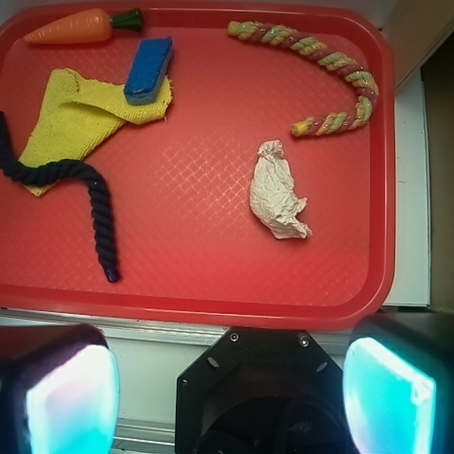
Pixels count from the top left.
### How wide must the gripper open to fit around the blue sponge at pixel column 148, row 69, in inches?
1.2 in

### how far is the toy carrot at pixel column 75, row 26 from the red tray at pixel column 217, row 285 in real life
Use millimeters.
285 mm

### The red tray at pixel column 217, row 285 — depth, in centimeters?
28.1 cm

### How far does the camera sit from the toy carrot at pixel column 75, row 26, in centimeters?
28.9 cm

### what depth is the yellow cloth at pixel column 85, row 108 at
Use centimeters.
28.8 cm

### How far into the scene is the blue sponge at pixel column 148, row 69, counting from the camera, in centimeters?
27.3 cm

